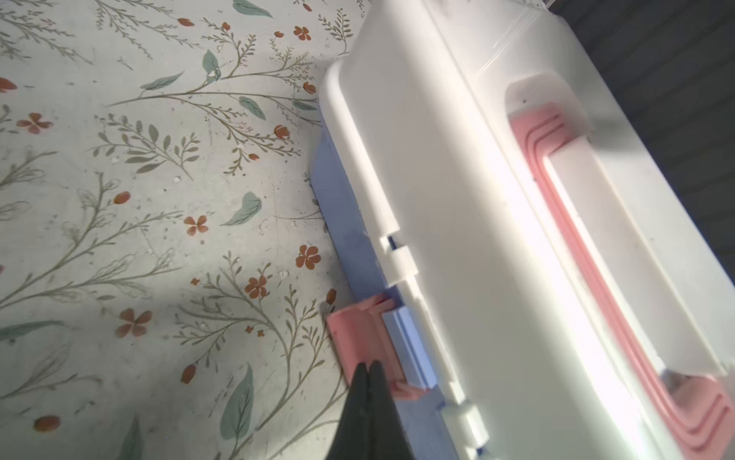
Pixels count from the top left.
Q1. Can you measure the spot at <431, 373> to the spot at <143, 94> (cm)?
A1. 22.7 cm

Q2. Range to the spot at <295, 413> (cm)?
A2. 14.5 cm

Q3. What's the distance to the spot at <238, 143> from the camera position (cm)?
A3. 18.2 cm

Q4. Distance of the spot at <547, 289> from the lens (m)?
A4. 0.073 m

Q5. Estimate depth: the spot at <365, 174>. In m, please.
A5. 0.114 m

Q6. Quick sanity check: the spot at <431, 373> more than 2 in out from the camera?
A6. Yep

